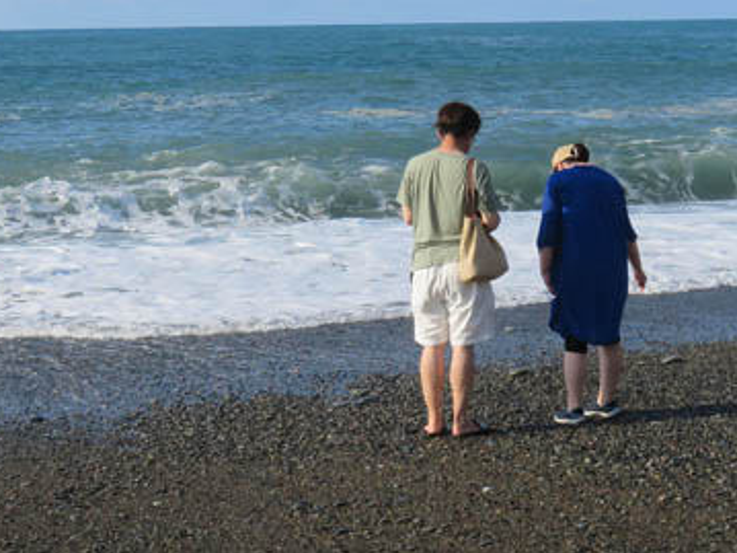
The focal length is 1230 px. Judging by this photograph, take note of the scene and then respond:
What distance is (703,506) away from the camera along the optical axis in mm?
5105

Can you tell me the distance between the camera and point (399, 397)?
7.02 metres

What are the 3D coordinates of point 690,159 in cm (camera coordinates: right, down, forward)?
(517, -188, 1949)

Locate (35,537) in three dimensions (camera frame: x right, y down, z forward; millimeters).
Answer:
(-1345, 1056, 5138)

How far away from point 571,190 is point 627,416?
124 cm

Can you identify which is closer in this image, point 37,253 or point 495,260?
point 495,260

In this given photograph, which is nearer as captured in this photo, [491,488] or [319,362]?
[491,488]

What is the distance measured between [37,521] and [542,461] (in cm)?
227

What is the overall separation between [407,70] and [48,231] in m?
30.0

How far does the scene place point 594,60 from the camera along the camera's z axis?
46.9 m

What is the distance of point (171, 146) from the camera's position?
21421mm

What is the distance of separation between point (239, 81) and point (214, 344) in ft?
101

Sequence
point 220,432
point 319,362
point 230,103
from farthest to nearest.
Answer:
point 230,103, point 319,362, point 220,432

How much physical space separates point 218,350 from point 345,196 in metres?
8.90

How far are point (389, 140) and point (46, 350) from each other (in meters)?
14.5

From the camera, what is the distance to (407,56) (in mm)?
54222

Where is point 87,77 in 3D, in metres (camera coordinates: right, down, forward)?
(-9.41, -6.69, 41.87)

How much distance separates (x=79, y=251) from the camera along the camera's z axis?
11866 mm

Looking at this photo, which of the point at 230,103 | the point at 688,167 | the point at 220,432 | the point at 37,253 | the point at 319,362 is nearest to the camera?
the point at 220,432

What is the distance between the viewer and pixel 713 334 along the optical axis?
8357 millimetres

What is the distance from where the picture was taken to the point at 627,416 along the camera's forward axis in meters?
6.49

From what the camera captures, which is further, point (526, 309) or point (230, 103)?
point (230, 103)

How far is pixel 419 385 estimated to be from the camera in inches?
288
